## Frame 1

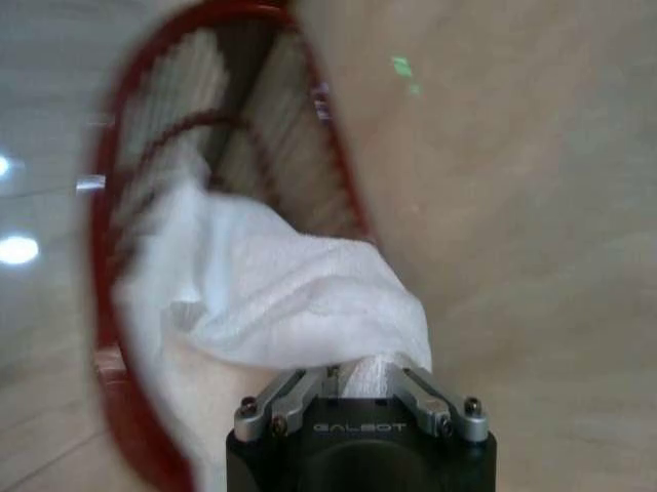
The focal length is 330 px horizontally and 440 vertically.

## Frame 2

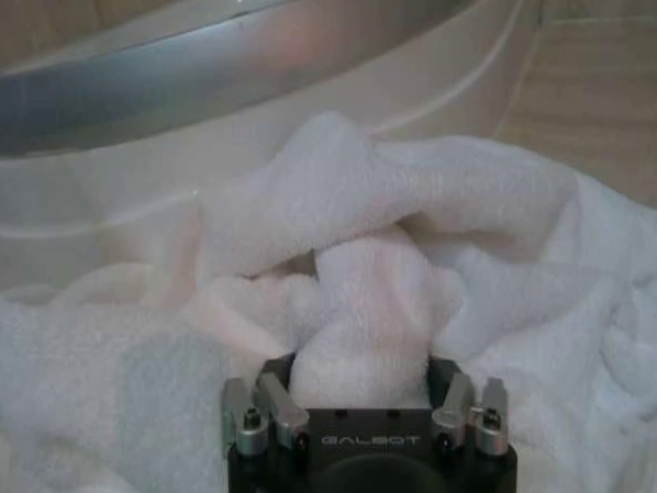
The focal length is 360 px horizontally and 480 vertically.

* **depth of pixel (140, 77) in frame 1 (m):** 0.245
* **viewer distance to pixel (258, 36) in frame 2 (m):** 0.178
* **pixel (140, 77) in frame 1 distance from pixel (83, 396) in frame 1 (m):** 0.498
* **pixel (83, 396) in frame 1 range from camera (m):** 0.553
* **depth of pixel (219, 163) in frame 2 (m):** 0.200
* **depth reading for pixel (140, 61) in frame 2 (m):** 0.179
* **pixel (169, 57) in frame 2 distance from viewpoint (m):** 0.178
